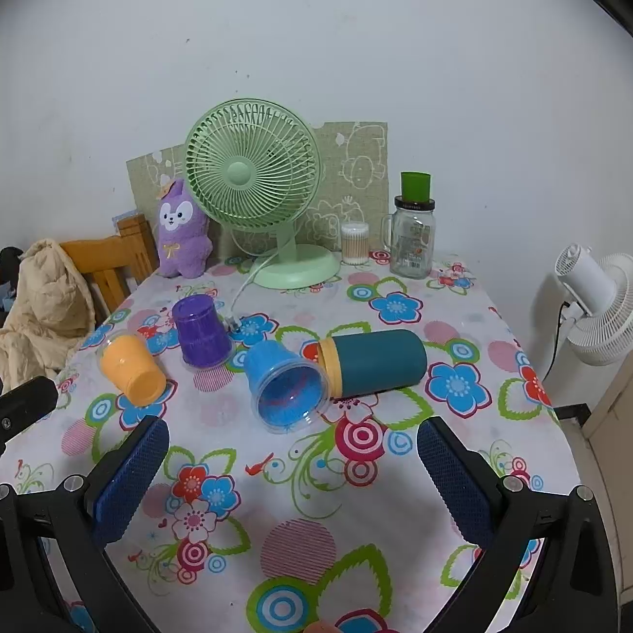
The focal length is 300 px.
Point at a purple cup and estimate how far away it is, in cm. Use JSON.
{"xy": [206, 345], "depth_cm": 35.0}
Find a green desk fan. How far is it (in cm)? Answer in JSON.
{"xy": [252, 163], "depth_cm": 36.2}
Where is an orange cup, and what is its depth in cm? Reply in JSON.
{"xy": [125, 361], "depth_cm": 30.9}
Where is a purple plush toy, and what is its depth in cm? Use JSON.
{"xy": [185, 245], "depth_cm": 57.5}
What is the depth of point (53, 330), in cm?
64.4
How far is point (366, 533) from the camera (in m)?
0.192
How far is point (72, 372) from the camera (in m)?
0.391
